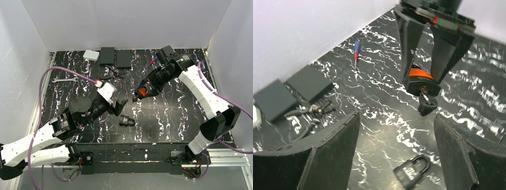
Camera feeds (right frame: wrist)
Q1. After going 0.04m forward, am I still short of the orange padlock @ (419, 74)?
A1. Yep.

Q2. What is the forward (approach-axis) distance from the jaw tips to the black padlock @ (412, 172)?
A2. 0.034m.

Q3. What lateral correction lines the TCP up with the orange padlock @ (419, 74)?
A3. Right 0.030m.

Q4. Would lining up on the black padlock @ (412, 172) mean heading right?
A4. Yep.

